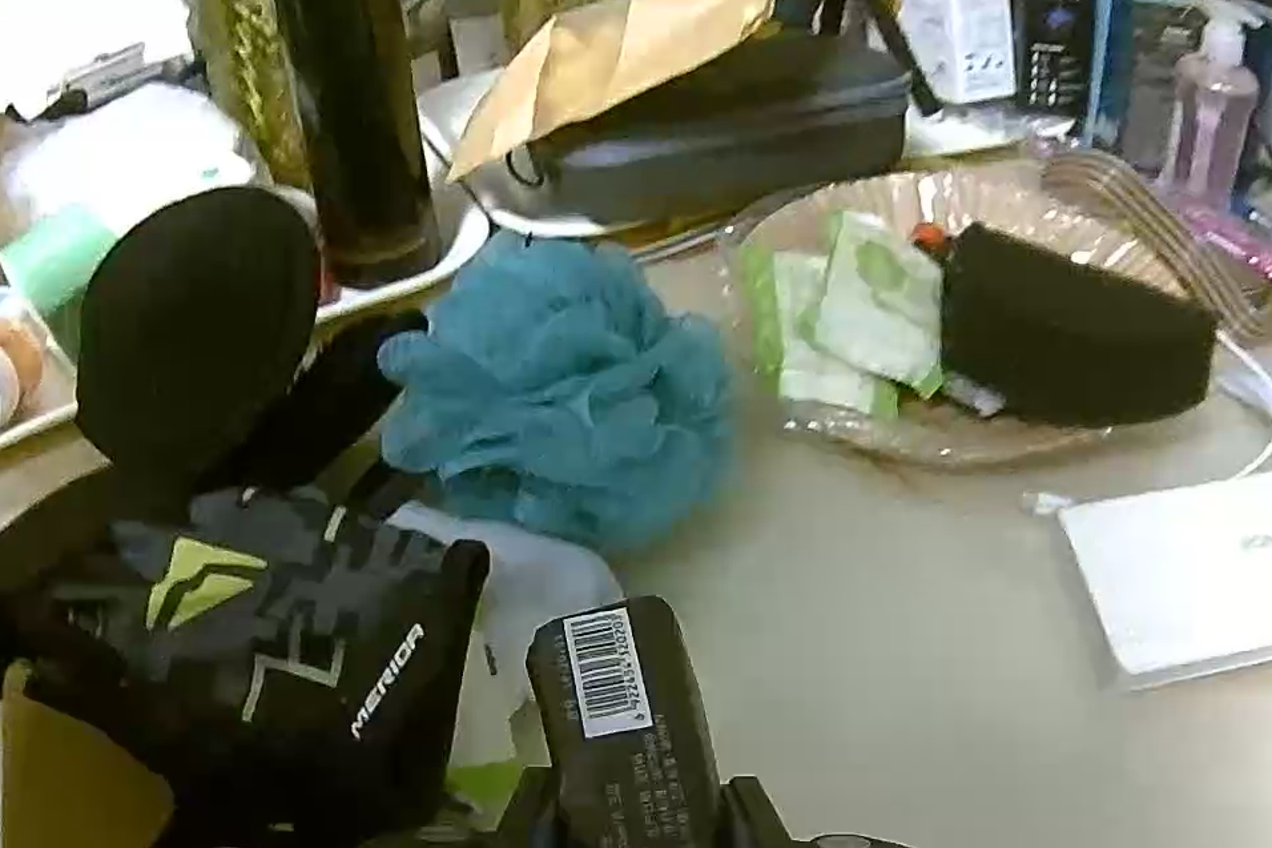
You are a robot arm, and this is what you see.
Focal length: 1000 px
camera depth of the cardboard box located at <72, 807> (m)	0.274
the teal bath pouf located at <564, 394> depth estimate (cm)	32.1
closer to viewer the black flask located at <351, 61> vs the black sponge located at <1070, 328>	black sponge
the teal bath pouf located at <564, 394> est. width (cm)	13.0
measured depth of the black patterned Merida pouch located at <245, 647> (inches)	10.9
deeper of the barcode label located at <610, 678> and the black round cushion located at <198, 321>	black round cushion
